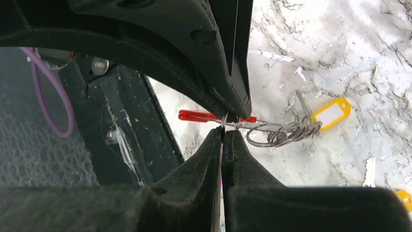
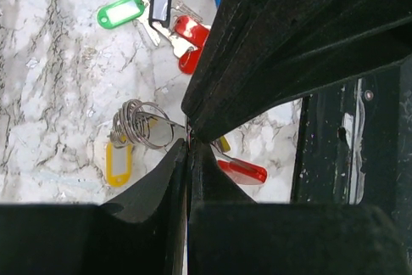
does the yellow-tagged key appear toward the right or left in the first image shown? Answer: Right
